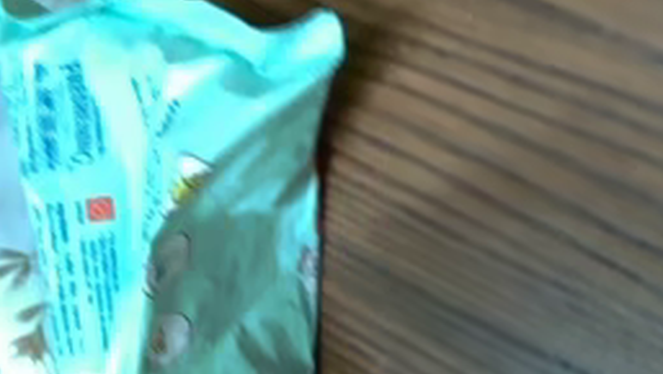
Need to know how much deeper pixel x=308, y=305 is than pixel x=450, y=127.

About 28 millimeters further away.

Between pixel x=91, y=290 and pixel x=610, y=207, which is further from where the shot was taken?

Farther: pixel x=91, y=290

Of the two, pixel x=287, y=367 and pixel x=509, y=228, which one is farther back?

It would be pixel x=287, y=367.

